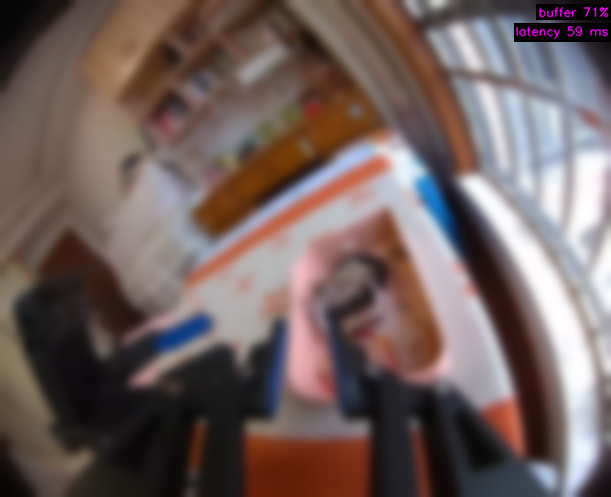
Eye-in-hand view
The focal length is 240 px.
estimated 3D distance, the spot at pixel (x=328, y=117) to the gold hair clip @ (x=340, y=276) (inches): 35.6
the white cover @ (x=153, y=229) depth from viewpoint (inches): 55.2
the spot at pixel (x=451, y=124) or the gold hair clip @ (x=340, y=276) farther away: spot at pixel (x=451, y=124)
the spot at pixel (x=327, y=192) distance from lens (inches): 18.0
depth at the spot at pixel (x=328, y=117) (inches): 34.0
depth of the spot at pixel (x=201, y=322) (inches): 7.6
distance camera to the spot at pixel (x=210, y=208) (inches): 49.5
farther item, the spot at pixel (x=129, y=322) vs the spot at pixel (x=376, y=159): spot at pixel (x=129, y=322)
